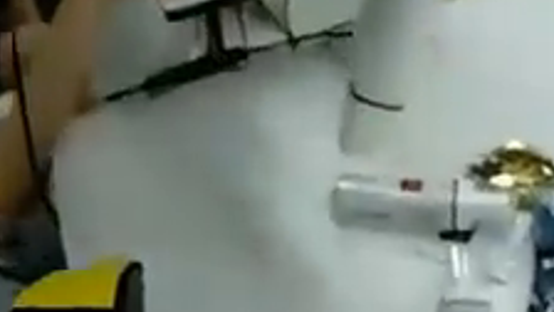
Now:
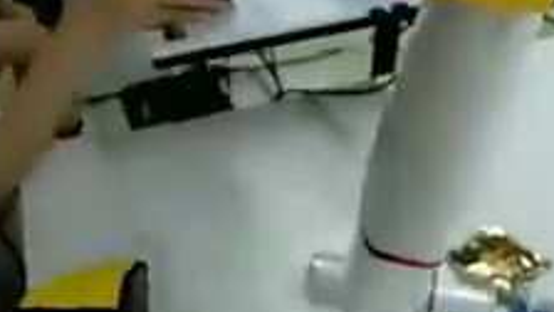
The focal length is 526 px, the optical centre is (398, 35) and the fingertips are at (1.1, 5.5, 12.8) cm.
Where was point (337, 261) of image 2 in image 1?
[361, 181]
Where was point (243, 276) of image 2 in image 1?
[269, 206]
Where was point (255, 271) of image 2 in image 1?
[281, 199]
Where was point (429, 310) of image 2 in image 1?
[453, 220]
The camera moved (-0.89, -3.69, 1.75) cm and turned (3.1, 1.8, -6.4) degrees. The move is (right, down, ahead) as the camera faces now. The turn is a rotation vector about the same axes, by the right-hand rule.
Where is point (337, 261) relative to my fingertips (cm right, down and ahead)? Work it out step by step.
Same point in image 1: (361, 181)
Lens distortion: too large to triangulate
Estimated depth: about 32.7 cm
Right of the camera: about -4.1 cm
Down from the camera: about 15.0 cm
From the fingertips = (right, down, depth) - fingertips = (-4.1, 15.0, 32.7) - (1.1, 5.5, 12.8) = (-5.2, 9.5, 19.9) cm
Between the fingers? no
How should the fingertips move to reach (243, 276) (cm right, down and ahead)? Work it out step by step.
Same point in image 1: (269, 206)
Lens distortion: too large to triangulate
Estimated depth: about 33.3 cm
Right of the camera: about -10.9 cm
Down from the camera: about 17.0 cm
From the fingertips = (right, down, depth) - fingertips = (-10.9, 17.0, 33.3) - (1.1, 5.5, 12.8) = (-12.0, 11.5, 20.5) cm
Between the fingers? no
